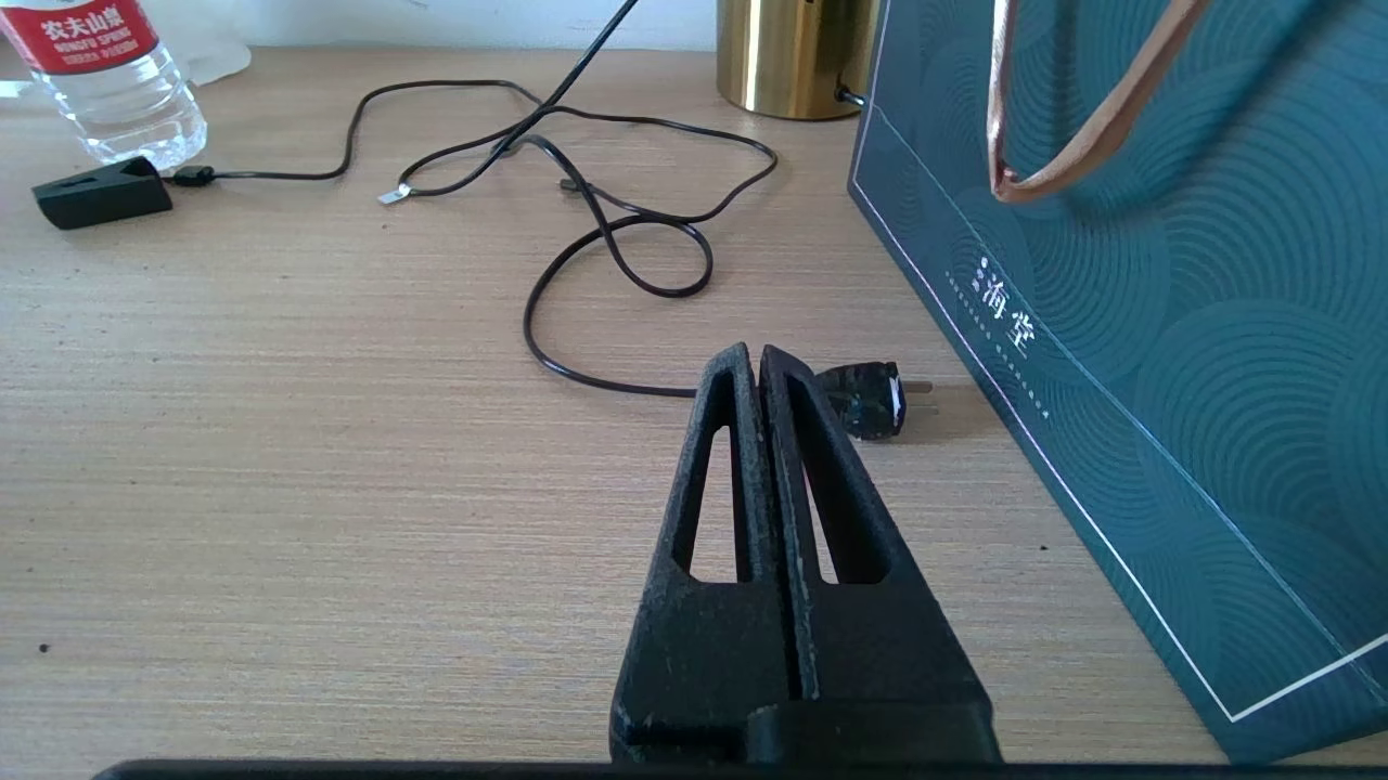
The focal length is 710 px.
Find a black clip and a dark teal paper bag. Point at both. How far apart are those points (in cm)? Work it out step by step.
Black clip: pixel (113, 193), depth ≈ 38.3 cm
Dark teal paper bag: pixel (1158, 301), depth ≈ 20.0 cm
Offset across the image ≈ 45.9 cm
Depth offset = 38.3 - 20.0 = 18.3 cm
Total distance = √(offset across the image² + depth offset²) = √(45.9² + 18.3²) = 49.4 cm
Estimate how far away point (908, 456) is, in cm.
28.4
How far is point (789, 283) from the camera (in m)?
0.35
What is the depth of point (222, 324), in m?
0.34
